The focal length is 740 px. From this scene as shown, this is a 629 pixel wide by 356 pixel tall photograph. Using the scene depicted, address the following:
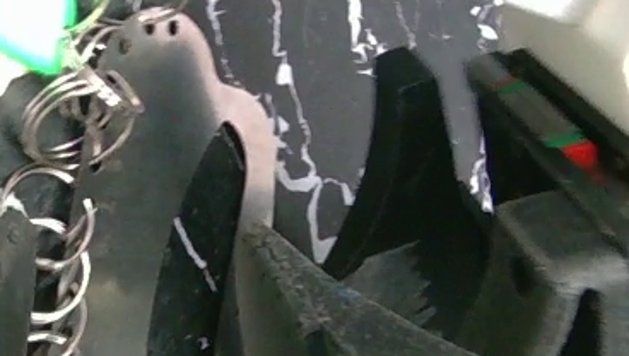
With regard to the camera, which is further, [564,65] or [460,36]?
[460,36]

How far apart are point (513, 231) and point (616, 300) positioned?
0.02m

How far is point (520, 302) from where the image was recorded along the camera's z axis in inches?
5.72

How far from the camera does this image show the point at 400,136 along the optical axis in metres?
0.20

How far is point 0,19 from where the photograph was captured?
0.13 metres

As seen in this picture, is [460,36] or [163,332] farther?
[460,36]

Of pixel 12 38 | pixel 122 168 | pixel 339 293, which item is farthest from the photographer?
pixel 122 168

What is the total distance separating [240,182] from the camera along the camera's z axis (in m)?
0.22

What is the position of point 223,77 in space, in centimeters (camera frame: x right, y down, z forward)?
(-2.6, -2.8, 20.5)

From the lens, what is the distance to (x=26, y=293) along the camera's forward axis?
13.4 cm

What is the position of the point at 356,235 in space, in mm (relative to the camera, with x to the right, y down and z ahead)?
(10, 16, 214)

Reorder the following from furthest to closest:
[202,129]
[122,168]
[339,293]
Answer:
[202,129]
[122,168]
[339,293]

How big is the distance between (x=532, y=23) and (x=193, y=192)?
0.09 metres

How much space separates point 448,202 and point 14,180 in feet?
0.38

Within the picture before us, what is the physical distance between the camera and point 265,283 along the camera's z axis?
0.12 m

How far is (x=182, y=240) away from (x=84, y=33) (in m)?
0.07

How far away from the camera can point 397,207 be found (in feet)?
0.68

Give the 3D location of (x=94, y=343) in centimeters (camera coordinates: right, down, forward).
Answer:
(-5.3, 4.0, 17.5)

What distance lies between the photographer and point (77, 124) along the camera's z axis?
167mm

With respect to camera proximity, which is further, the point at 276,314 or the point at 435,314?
the point at 435,314

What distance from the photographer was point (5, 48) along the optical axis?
132 mm

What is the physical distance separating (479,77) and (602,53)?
40 mm

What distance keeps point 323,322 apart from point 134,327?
108 millimetres
